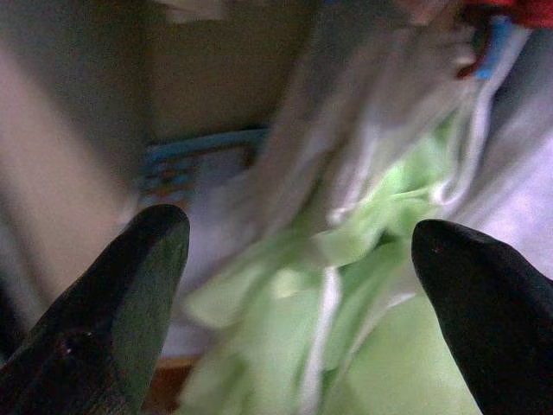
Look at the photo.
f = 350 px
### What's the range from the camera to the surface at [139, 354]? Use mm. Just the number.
69

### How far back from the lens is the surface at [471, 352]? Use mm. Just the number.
77

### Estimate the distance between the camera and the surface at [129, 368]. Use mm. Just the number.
65

